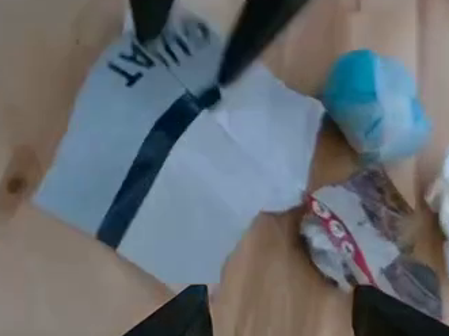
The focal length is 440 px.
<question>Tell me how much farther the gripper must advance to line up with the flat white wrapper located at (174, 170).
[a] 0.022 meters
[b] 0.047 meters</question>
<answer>[b] 0.047 meters</answer>
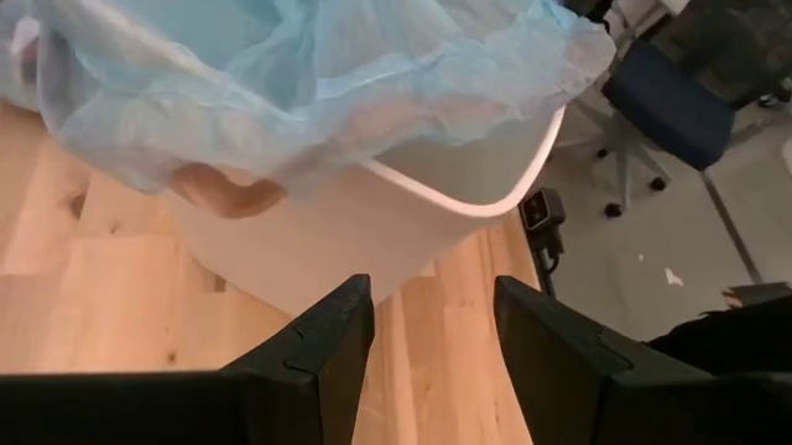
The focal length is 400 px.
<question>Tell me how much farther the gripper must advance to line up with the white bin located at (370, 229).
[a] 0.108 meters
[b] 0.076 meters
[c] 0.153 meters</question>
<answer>[b] 0.076 meters</answer>
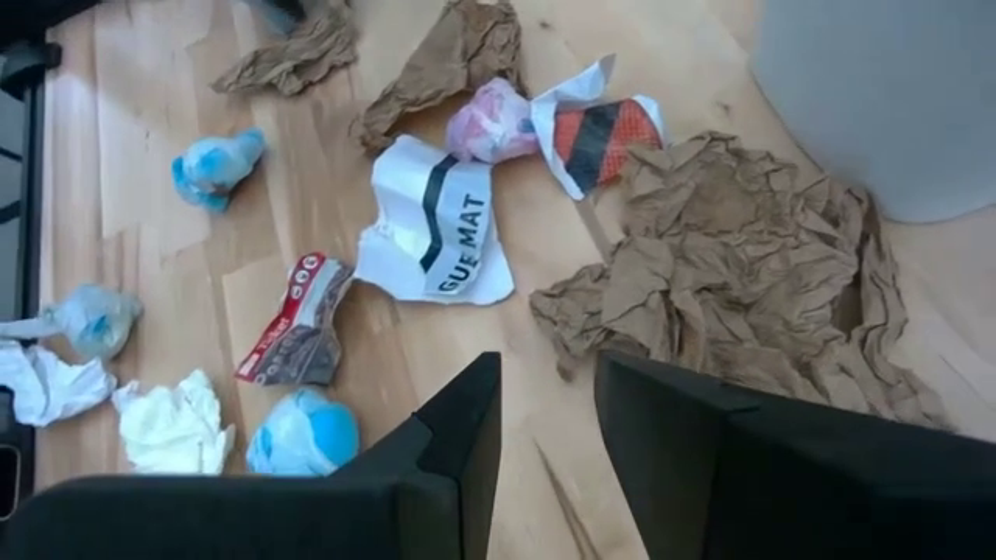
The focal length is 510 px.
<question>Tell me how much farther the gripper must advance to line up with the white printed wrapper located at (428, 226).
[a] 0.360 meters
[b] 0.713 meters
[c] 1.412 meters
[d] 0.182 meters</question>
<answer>[d] 0.182 meters</answer>
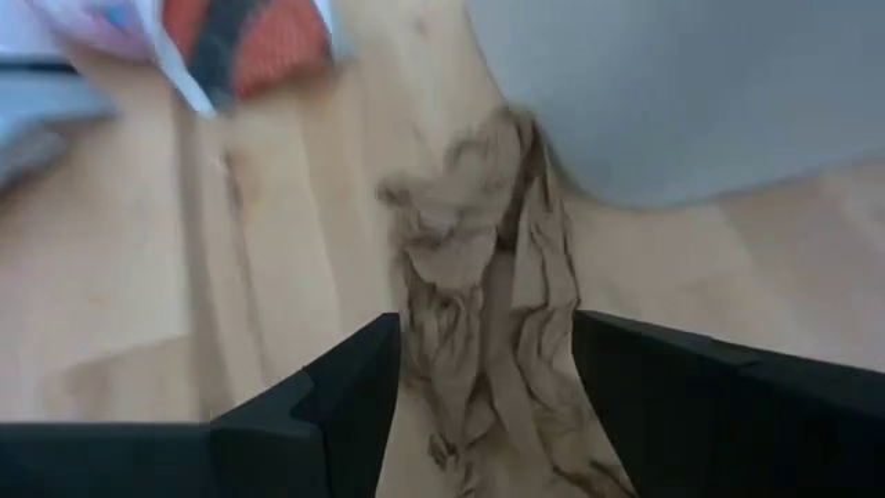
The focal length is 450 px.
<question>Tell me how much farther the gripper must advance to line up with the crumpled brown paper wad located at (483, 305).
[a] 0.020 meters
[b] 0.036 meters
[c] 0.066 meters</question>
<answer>[a] 0.020 meters</answer>
